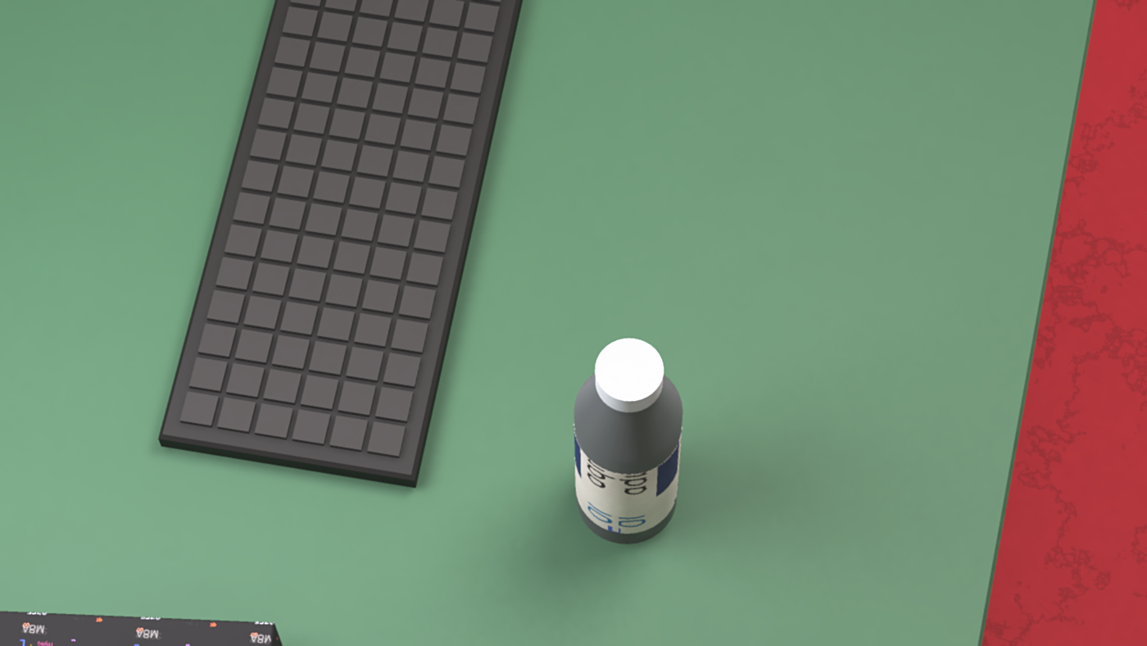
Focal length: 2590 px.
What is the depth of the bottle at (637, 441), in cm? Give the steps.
Actual size ~ 4.8 cm
Opposite edges: (574, 441), (680, 441)
Size in the image = 680 - 574 = 106 px
Depth = focal length * actual size / size in the image = 2590 * 4.8 / 106 = 117.3 cm
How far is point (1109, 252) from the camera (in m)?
2.368
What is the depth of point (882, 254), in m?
1.337
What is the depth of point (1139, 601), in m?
2.225
